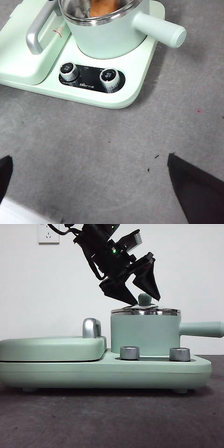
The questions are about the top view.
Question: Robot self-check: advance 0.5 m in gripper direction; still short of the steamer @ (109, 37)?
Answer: no

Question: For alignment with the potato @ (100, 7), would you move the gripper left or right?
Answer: The side of the gripper that the potato @ (100, 7) is on is the right.

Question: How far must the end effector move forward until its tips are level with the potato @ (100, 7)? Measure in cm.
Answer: The along-axis distance from the fingertips to the potato @ (100, 7) works out to 29.7 cm.

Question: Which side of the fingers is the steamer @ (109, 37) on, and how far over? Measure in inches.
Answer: The horizontal offset in the image from the tool tip to the steamer @ (109, 37) is 1.3 in right.

